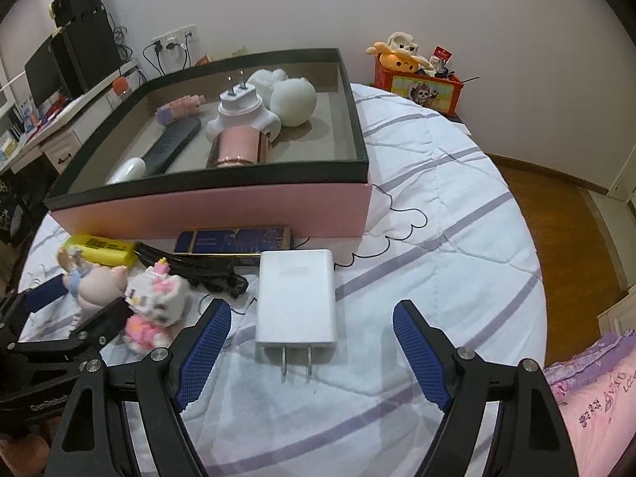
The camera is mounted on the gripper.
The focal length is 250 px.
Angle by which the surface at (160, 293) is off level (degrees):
7
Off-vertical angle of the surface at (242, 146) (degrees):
72
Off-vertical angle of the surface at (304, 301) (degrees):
87
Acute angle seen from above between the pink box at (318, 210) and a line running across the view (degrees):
1
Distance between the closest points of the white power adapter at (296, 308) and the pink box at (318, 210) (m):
0.020
